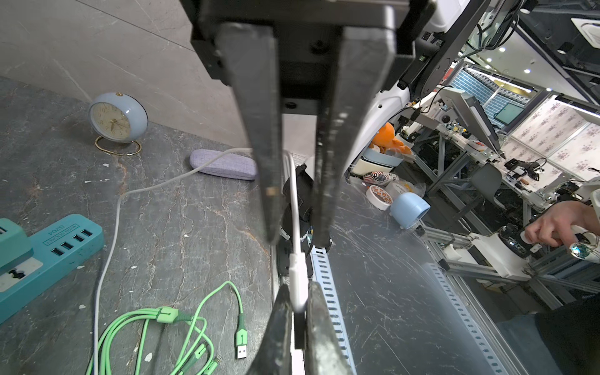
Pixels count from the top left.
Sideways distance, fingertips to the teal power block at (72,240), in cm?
28.6cm to the left, roughly.
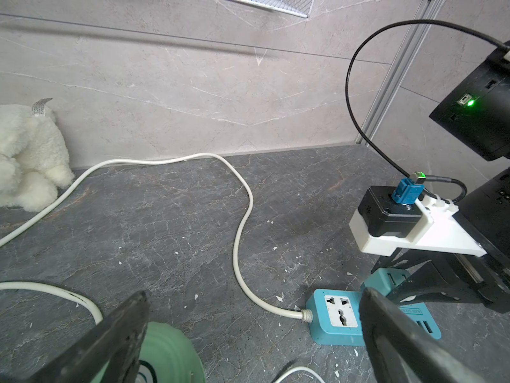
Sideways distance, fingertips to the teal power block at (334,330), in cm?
9.4cm to the right, roughly.
